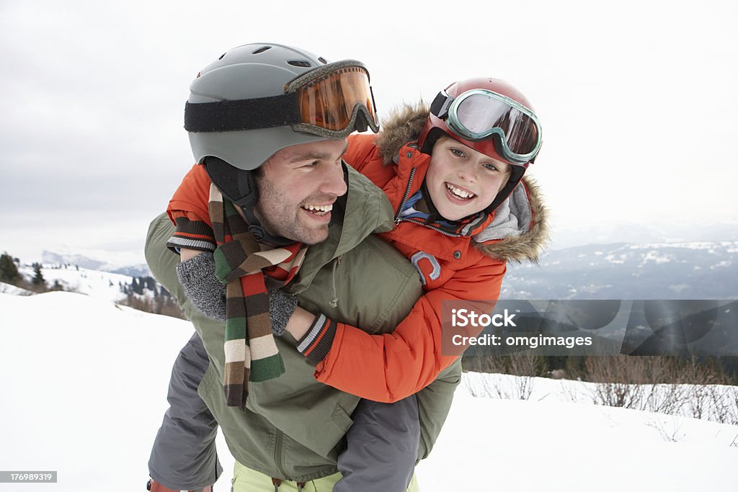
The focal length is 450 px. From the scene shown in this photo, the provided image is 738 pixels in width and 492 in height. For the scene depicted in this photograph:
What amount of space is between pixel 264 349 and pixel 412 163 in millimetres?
1076

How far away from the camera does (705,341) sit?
19.9 ft

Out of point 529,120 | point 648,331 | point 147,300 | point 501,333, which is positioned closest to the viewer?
point 529,120

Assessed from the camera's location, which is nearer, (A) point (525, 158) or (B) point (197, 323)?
(B) point (197, 323)

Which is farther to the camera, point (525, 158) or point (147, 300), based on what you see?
point (147, 300)

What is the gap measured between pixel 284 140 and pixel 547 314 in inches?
94.8

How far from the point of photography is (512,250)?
73.9 inches

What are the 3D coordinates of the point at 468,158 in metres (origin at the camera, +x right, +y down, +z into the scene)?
(0.45, -0.39, 2.04)

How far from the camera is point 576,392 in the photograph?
11.0 m

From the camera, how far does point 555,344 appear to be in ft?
9.37

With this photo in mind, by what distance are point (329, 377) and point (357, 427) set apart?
0.34 m

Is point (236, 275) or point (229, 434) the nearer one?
point (236, 275)

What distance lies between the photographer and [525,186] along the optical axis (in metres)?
2.16

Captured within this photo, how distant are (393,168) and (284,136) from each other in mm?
783

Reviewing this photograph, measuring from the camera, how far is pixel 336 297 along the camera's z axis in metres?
1.58

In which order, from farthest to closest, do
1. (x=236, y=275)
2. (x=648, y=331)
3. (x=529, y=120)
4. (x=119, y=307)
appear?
(x=119, y=307) → (x=648, y=331) → (x=529, y=120) → (x=236, y=275)

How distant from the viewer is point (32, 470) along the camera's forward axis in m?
3.03

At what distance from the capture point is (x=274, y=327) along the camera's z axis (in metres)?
1.44

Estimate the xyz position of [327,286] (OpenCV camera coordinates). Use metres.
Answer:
(-0.15, 0.14, 1.58)

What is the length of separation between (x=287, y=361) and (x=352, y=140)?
49.9 inches

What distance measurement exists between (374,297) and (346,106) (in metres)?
0.67

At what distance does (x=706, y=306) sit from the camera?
433 cm

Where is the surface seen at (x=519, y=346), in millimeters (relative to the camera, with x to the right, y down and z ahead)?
(996, 661, 2977)
